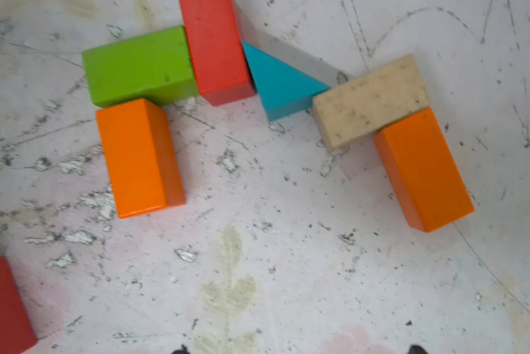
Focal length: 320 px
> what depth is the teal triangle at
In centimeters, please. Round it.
18cm
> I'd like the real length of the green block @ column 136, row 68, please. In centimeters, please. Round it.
6cm
